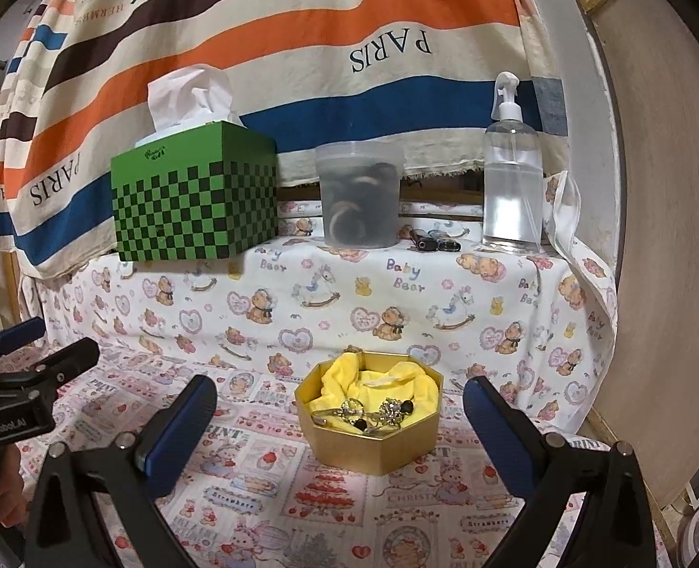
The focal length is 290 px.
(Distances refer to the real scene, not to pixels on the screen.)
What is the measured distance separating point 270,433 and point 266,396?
2.17 inches

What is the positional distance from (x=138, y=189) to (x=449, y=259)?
1.084 ft

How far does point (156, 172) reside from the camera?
0.775 feet

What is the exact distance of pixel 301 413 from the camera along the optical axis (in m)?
0.218

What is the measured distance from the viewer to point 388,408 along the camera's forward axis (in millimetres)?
218

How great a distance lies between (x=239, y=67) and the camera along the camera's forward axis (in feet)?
0.936

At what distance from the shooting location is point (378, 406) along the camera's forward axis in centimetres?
23.3

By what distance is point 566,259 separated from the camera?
0.236m

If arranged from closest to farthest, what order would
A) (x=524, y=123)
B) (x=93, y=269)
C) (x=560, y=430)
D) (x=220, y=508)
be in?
(x=220, y=508)
(x=524, y=123)
(x=560, y=430)
(x=93, y=269)

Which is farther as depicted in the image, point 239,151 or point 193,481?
point 239,151

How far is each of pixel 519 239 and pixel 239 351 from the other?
34.4cm

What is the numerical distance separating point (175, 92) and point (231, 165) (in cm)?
17.0

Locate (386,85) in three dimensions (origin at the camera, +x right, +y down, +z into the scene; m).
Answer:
(0.044, -0.230, 0.279)

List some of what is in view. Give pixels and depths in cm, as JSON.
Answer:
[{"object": "spray bottle", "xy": [512, 177], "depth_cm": 26.5}, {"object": "green checked tissue box", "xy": [196, 200], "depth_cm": 24.2}, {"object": "cloudy plastic tub", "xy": [360, 196], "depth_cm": 26.8}, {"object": "printed cloth", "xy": [258, 495], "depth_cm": 15.4}, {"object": "gold box", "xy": [369, 448], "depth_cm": 17.3}]

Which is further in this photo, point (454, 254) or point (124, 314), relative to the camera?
point (124, 314)

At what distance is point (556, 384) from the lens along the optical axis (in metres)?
0.271

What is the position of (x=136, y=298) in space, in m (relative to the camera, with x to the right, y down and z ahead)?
(-0.280, 0.016, 0.309)

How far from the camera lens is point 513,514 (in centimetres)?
13.0
